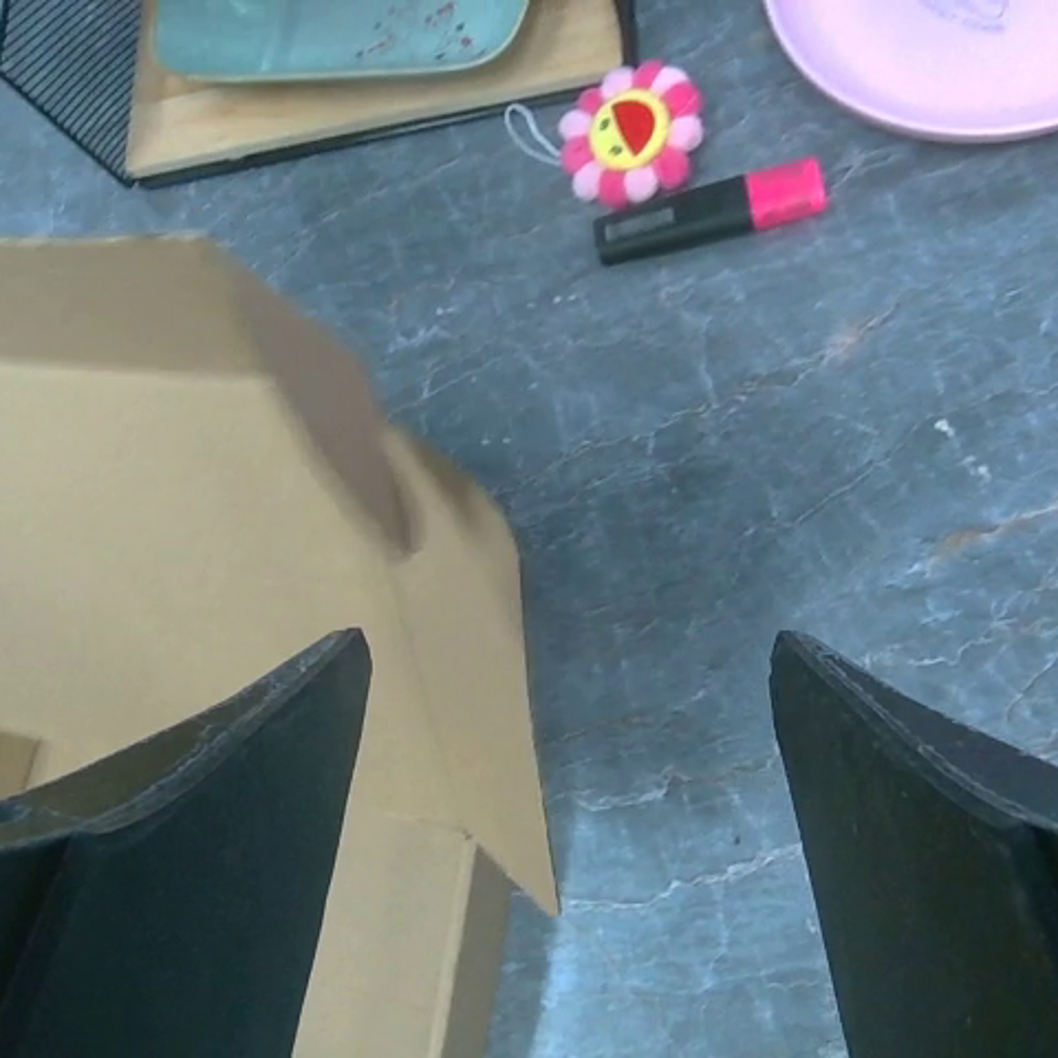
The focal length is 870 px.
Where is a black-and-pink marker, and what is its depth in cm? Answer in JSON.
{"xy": [761, 199], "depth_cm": 38.3}
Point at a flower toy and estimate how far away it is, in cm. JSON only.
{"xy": [633, 131], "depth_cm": 40.4}
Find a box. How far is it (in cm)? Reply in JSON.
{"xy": [56, 596], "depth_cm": 29.0}
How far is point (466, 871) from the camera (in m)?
0.322
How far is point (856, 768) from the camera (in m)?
0.106
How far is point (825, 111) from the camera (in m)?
0.403
